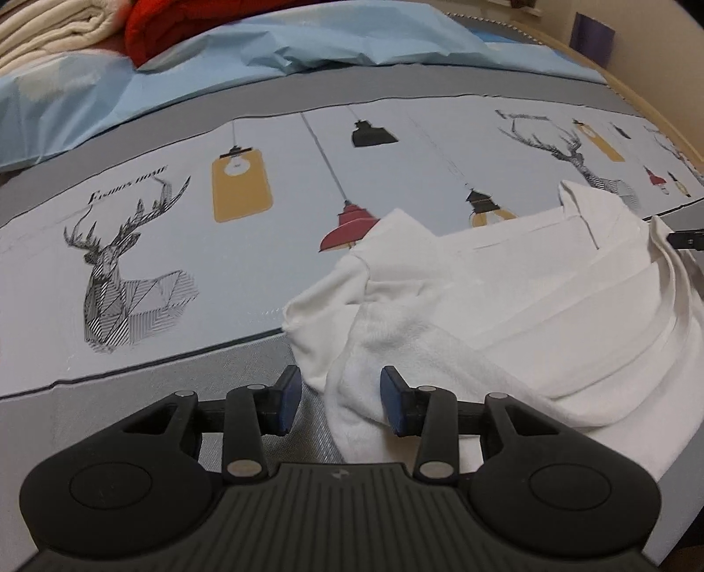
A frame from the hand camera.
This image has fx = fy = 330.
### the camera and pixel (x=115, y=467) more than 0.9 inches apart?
yep

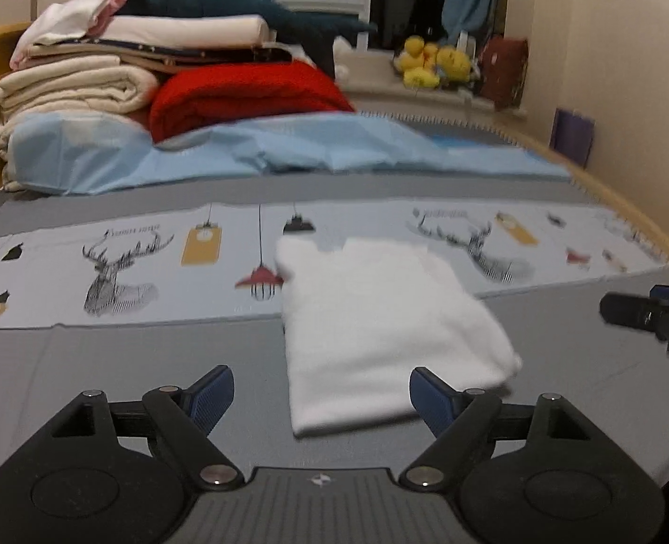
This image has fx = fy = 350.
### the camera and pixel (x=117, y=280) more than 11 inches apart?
yep

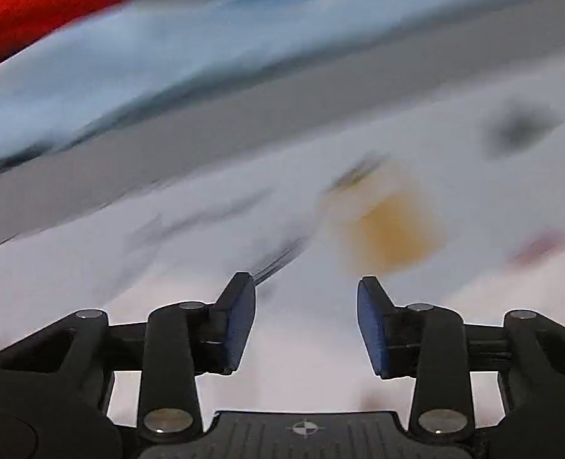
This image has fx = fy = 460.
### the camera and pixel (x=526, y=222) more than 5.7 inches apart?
yep

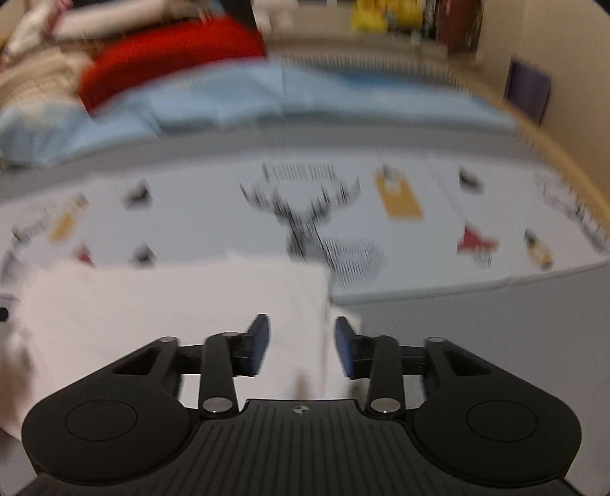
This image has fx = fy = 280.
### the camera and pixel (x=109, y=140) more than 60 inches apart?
nope

